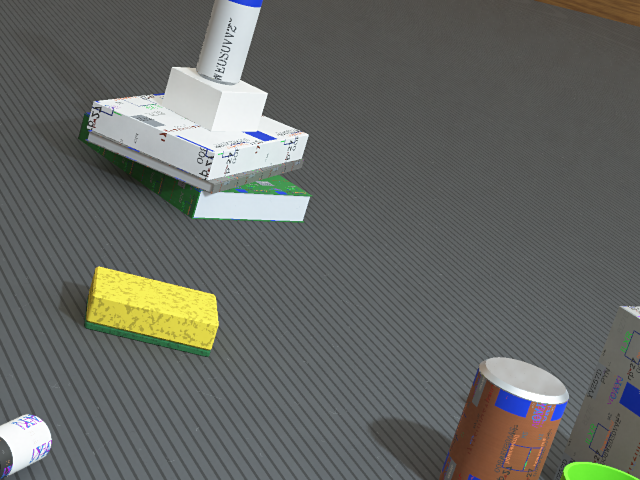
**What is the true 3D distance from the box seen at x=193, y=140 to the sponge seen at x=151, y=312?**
0.42 m

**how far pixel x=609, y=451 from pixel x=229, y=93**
0.70 m

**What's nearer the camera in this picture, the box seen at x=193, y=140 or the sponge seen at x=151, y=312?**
The sponge

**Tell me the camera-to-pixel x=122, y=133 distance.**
1.73 m

